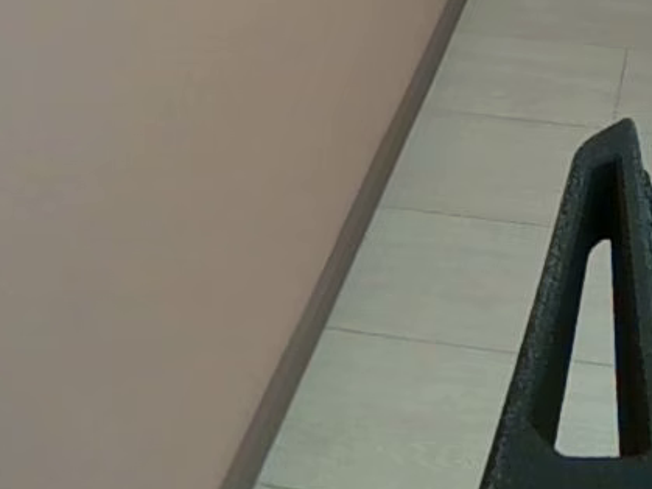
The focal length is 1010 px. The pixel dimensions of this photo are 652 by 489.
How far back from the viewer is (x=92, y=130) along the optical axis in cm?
67.8

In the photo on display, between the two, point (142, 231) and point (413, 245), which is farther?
point (413, 245)

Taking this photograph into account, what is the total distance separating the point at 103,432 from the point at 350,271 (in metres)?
0.483

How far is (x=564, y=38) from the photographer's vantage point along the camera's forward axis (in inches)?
57.37

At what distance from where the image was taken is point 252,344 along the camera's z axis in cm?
96.7

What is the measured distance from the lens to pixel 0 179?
60.1 cm

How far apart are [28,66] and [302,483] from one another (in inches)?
20.60

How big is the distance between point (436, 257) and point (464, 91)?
320 millimetres

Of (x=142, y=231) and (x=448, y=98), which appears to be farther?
(x=448, y=98)

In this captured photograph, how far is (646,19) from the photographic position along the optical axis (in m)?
1.465

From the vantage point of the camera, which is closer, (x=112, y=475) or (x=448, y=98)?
(x=112, y=475)

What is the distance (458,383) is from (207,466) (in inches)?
10.69

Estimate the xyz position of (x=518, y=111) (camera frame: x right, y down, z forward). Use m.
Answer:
(0.259, -0.179, 1.349)

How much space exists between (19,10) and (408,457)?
1.881 feet

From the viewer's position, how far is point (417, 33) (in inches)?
52.90

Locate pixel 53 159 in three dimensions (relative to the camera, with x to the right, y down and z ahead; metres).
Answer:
(-0.154, -0.051, 0.644)

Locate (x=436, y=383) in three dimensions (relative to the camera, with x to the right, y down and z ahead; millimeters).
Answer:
(115, 143, 1050)

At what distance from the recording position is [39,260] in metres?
0.645

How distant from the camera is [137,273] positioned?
2.485ft

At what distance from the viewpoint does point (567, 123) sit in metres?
1.310

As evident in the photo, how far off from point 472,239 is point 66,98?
63.2cm
